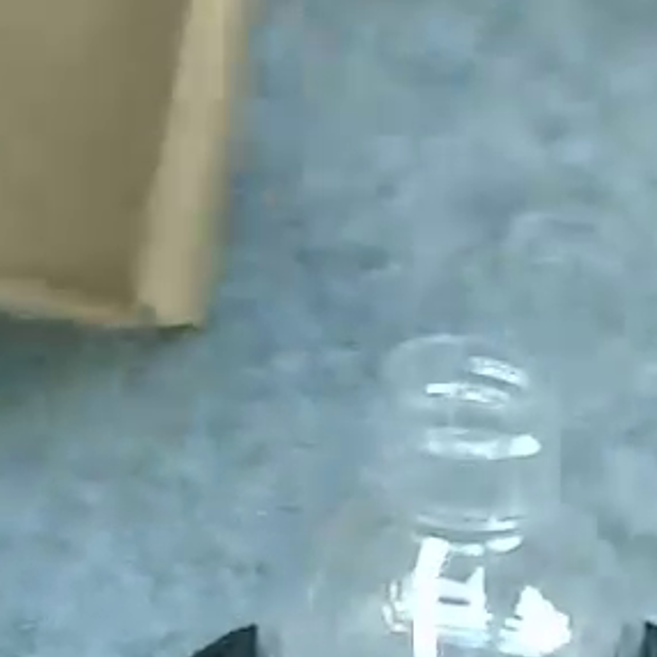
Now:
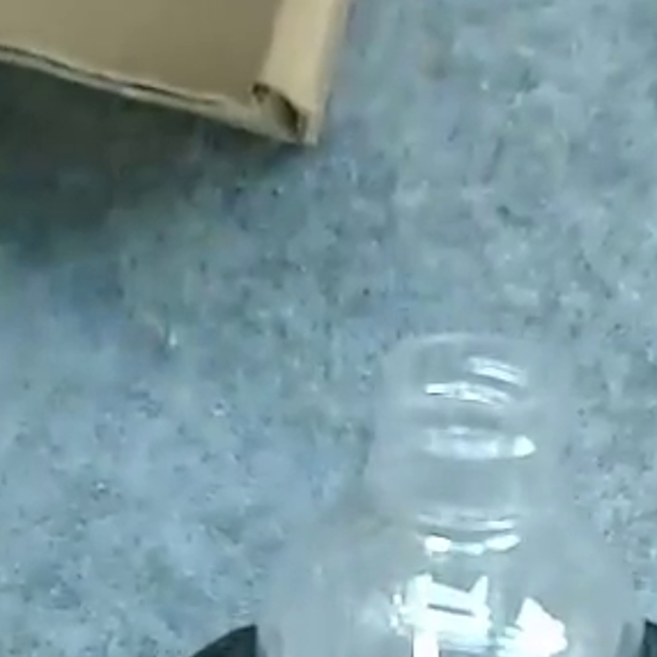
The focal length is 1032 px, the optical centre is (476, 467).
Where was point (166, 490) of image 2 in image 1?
[85, 627]
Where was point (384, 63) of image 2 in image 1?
[262, 254]
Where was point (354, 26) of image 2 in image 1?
[235, 226]
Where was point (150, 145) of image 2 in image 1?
[63, 333]
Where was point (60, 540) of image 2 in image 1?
out of view
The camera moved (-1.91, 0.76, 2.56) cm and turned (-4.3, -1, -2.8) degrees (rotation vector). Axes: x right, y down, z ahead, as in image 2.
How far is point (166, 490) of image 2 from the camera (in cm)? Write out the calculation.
In image 1: (85, 627)
Lens distortion: small
Corrected for the turn = (85, 627) rotated by (4.3, 1, 2.8) degrees = (103, 529)
Disparity in x = 103 − 166 = -63 px
Pixels from centre = 103 − 476 = -373 px
Depth = (focal length × move right − pixels from centre × move ahead) / disparity = (1032 × (-1.91) − (-373) × 2.56) / (-63) = (-1971.12 − (-954.88)) / (-63) = -1016.24 / (-63) = 16.1 cm
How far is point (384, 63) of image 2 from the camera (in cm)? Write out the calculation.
In image 1: (262, 254)
Lens distortion: small
Corrected for the turn = (262, 254) rotated by (4.3, 1, 2.8) degrees = (290, 163)
Disparity in y = 163 − 63 = 100 px
Pixels from centre = 163 − 467 = -304 px
Depth = (focal length × move down − pixels from centre × move ahead) / disparity = (1032 × 0.76 − (-304) × 2.56) / 100 = (784.32 − (-778.24)) / 100 = 1562.56 / 100 = 15.6 cm
